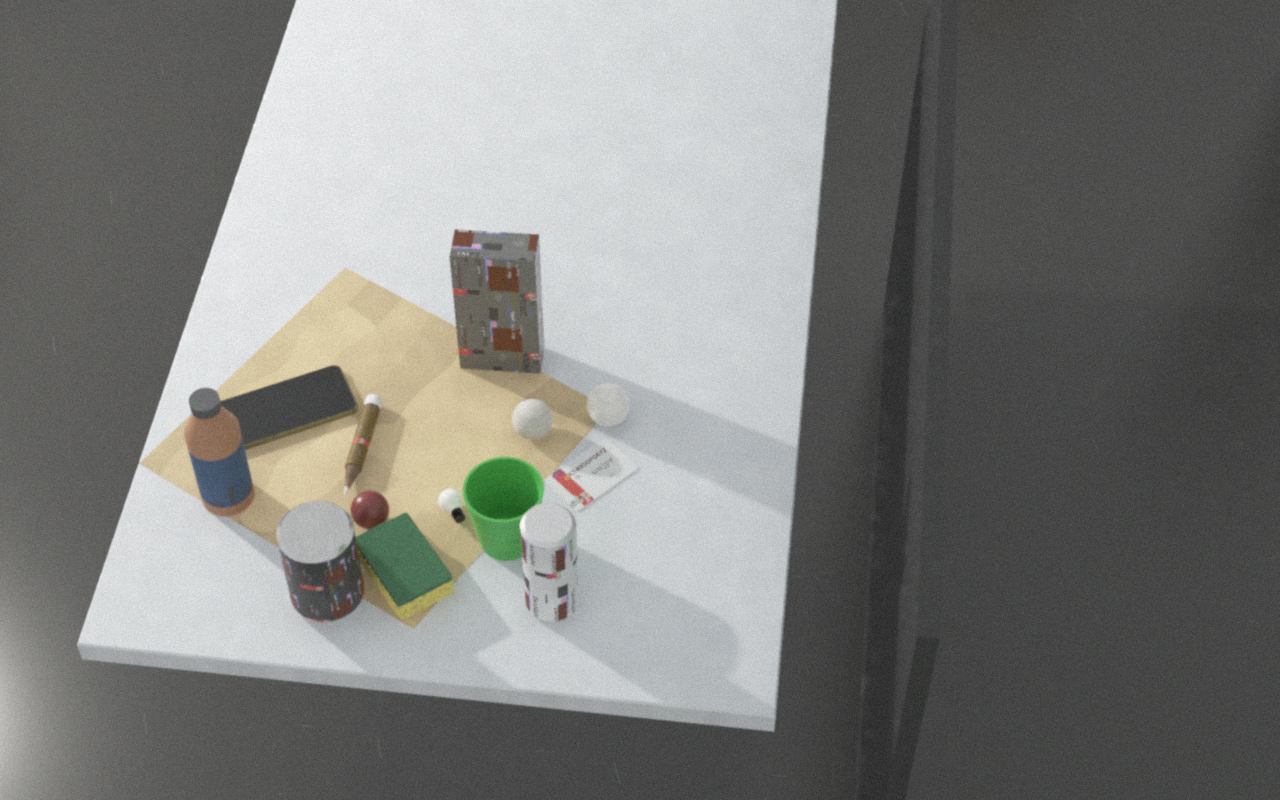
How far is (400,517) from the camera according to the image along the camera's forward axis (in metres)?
2.085

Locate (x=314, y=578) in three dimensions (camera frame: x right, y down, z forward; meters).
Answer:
(-0.311, 0.171, 1.977)

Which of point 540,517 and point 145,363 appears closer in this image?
point 540,517

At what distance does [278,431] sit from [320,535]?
24.3 cm

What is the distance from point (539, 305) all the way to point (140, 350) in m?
1.128

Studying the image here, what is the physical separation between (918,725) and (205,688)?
45.57 inches

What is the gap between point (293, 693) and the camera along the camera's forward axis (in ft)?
8.962

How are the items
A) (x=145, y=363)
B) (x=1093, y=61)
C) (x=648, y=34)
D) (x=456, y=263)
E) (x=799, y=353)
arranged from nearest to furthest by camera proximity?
(x=456, y=263) → (x=799, y=353) → (x=648, y=34) → (x=145, y=363) → (x=1093, y=61)

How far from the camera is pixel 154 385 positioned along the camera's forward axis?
306.4 cm

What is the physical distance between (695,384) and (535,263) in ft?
0.795

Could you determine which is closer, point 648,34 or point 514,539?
point 514,539

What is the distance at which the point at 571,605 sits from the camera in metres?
2.032

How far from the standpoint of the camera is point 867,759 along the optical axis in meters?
2.425

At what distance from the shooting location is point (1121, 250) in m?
3.247

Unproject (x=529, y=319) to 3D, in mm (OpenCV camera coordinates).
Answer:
(-116, -85, 2176)

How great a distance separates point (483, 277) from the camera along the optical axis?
2131mm

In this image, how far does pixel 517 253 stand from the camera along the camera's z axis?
2112 mm
